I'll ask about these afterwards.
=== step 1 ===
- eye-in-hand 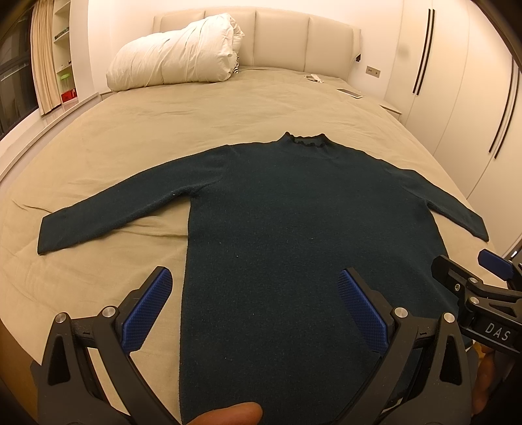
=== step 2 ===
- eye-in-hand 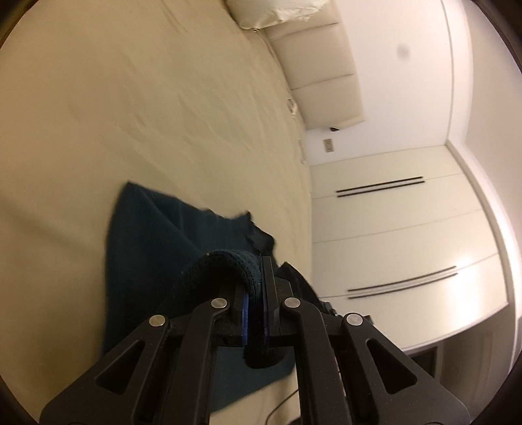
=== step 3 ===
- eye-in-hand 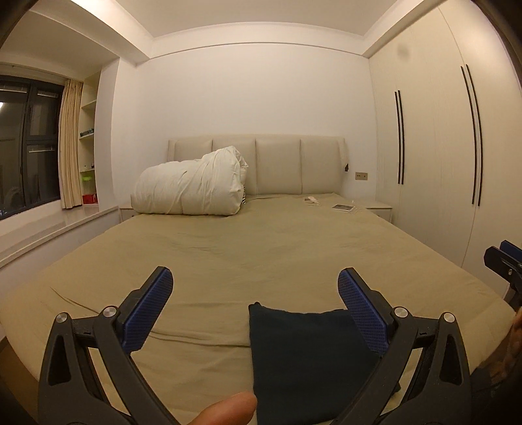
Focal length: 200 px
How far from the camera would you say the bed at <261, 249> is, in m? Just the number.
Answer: 0.848
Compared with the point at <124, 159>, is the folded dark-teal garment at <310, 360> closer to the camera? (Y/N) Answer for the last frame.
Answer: Y
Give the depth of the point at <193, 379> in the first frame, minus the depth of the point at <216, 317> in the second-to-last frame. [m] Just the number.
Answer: 0.079
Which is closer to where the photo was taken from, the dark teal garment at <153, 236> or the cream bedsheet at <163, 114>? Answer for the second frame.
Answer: dark teal garment
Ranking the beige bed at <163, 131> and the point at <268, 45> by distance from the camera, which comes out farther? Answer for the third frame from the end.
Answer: point at <268, 45>
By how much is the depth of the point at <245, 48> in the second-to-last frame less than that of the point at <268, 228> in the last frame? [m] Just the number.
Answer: 0.519
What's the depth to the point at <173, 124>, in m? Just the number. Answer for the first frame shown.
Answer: 0.559
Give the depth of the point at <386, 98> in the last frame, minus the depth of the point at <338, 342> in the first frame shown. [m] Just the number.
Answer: 1.538
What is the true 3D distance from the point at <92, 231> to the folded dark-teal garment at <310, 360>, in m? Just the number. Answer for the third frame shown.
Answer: 2.110
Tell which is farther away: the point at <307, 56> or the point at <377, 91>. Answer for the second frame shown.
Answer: point at <377, 91>
